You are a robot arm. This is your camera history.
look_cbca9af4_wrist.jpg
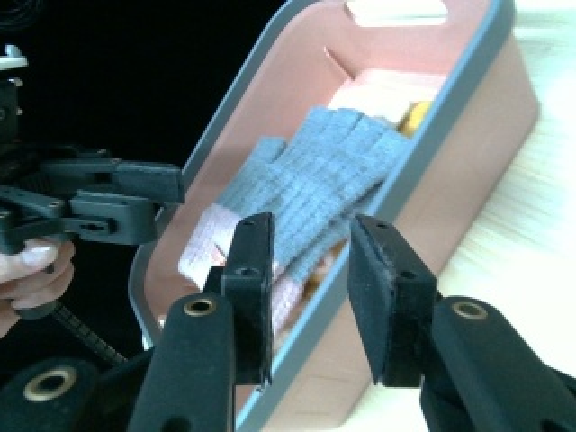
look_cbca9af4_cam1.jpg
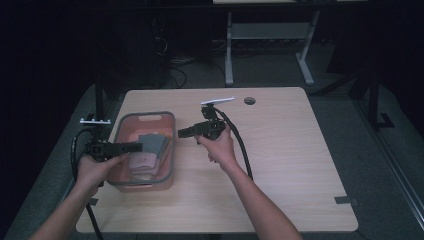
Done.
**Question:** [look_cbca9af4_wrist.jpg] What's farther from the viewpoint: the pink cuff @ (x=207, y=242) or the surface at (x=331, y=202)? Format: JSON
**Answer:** {"estimate": "pink cuff @ (x=207, y=242)"}

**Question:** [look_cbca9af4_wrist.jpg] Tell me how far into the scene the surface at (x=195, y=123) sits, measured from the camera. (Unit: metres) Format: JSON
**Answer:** {"estimate_m": 0.885}

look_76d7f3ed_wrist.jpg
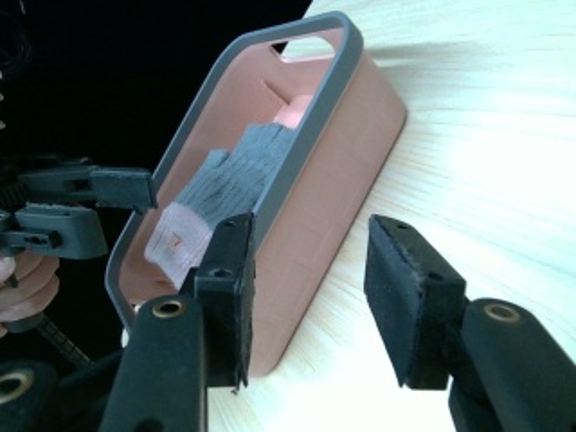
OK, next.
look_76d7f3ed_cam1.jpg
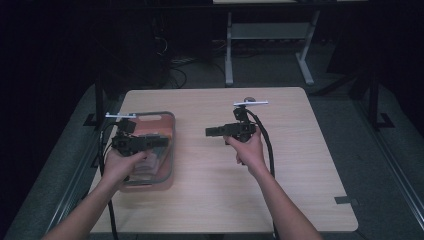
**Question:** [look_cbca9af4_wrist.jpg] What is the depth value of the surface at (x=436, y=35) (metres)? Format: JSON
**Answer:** {"estimate_m": 0.242}

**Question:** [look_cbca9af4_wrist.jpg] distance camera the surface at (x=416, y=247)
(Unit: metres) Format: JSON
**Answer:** {"estimate_m": 0.197}

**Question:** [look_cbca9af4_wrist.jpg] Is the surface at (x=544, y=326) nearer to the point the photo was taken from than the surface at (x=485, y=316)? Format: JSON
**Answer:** {"estimate": false}

